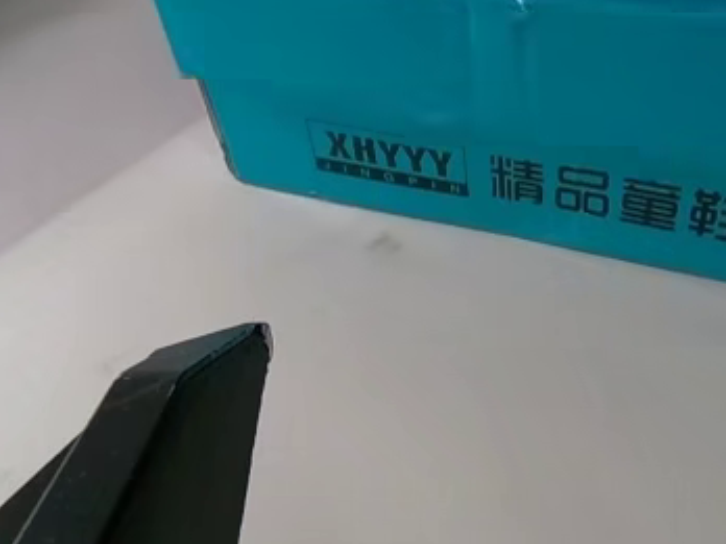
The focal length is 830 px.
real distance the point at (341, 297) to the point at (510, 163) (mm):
66
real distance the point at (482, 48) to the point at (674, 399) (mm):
105
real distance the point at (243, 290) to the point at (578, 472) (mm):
120
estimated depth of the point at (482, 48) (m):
0.210
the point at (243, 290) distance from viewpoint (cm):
26.3
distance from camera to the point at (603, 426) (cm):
20.7
